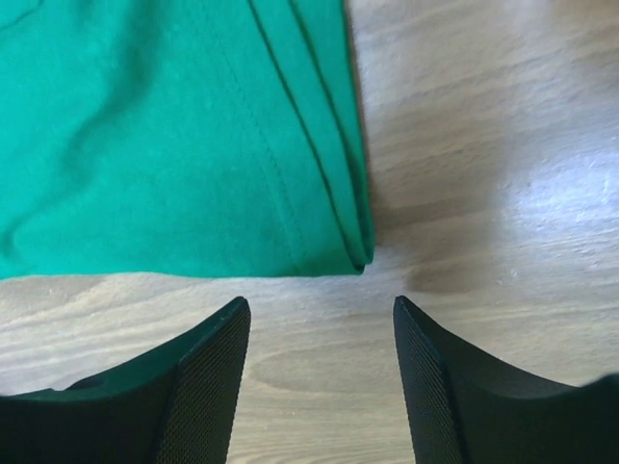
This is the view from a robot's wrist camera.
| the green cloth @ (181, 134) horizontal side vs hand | Left |
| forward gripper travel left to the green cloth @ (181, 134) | 5 cm |
